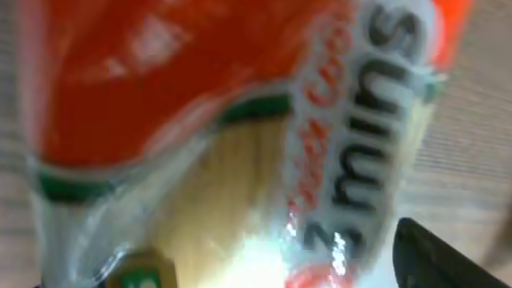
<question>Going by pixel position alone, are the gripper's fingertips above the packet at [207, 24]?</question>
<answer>No.</answer>
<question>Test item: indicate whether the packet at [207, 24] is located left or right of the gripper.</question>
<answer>Left.</answer>
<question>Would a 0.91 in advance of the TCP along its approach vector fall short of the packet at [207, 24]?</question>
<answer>No.</answer>
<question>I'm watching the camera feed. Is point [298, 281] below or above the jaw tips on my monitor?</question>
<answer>Below.</answer>
